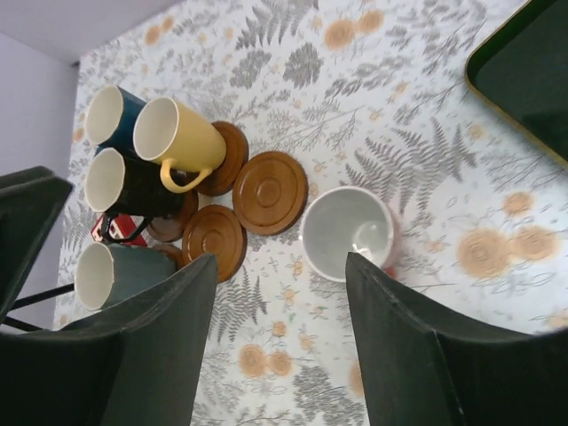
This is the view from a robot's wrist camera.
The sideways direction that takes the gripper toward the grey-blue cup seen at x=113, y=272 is left.
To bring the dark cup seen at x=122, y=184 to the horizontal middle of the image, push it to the right.
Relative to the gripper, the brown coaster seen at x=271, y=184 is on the left.
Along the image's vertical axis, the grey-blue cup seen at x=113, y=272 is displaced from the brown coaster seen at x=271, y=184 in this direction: down.
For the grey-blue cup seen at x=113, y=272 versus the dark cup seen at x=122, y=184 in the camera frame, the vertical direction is down.
